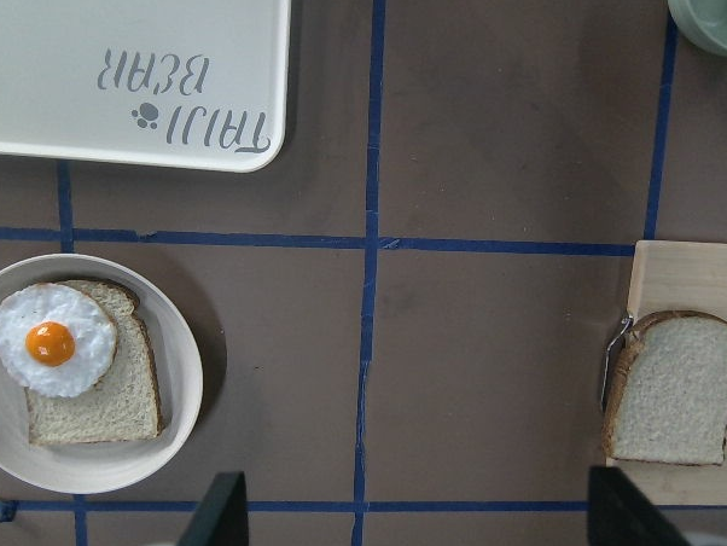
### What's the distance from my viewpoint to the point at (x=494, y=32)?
~436mm

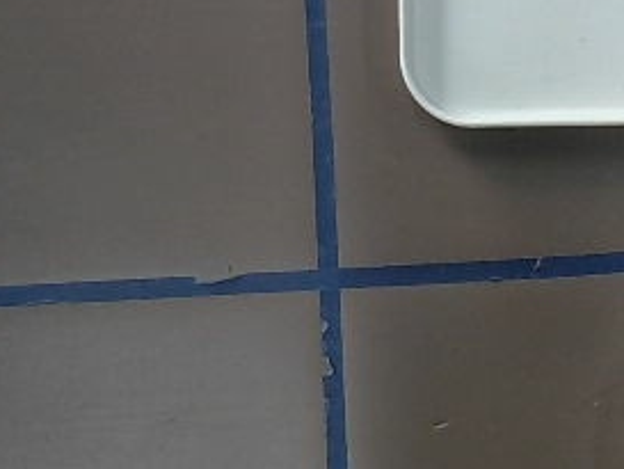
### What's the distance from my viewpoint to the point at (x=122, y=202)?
~516mm

